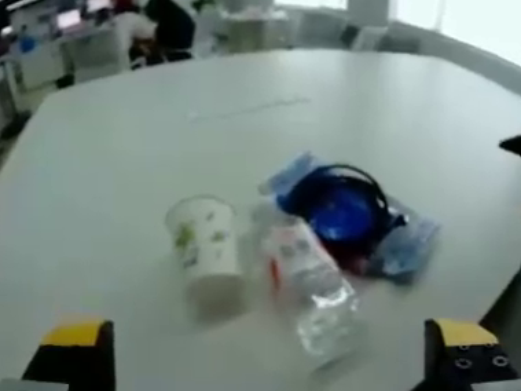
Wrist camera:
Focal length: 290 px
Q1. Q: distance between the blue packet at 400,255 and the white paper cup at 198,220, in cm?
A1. About 20.9 centimeters apart.

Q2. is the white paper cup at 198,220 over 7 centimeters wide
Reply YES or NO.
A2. NO

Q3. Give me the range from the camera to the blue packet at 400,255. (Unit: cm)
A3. 28.5 centimeters from the camera.

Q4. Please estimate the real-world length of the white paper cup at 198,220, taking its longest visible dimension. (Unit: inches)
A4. It comes to about 4.2 inches.

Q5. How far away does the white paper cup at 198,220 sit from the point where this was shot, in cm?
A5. Close to 25.0 centimeters.

